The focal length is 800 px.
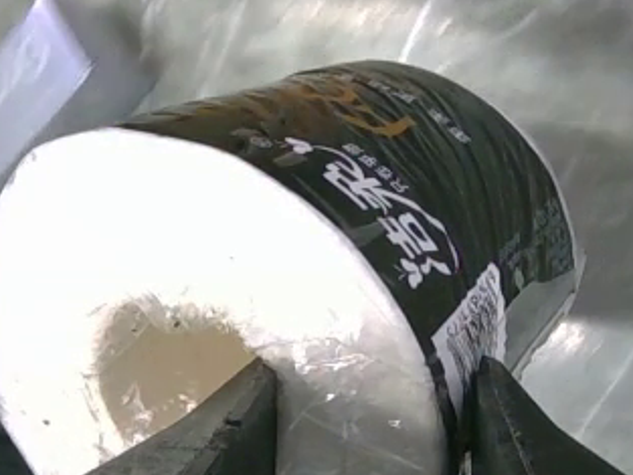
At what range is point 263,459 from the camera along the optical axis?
0.12 meters

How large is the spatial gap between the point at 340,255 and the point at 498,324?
0.141 feet

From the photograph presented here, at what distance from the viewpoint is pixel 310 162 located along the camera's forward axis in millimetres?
130

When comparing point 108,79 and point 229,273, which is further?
point 108,79

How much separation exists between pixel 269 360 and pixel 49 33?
257 mm

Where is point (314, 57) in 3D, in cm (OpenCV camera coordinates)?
(0.0, -7.1, 32.2)

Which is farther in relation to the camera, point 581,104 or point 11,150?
point 11,150

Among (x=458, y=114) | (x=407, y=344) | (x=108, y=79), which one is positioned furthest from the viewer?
(x=108, y=79)

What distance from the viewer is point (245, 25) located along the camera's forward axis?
1.108ft

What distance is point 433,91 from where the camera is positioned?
179mm

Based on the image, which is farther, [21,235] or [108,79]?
[108,79]

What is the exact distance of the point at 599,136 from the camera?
0.26 meters

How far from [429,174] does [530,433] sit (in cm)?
6.0

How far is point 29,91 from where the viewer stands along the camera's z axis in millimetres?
355

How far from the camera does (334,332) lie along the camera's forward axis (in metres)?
0.12

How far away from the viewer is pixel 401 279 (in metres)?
0.12

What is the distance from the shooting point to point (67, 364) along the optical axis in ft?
0.51

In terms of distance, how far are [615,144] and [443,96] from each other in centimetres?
10.9

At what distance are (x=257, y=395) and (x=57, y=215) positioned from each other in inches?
2.00

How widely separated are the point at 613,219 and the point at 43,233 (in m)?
0.19

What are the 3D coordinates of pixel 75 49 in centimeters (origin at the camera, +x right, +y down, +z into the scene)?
(-9.6, -7.6, 33.9)

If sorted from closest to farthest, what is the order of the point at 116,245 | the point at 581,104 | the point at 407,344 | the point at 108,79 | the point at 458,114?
the point at 407,344
the point at 116,245
the point at 458,114
the point at 581,104
the point at 108,79

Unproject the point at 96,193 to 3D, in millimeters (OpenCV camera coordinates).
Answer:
(-36, -7, 138)
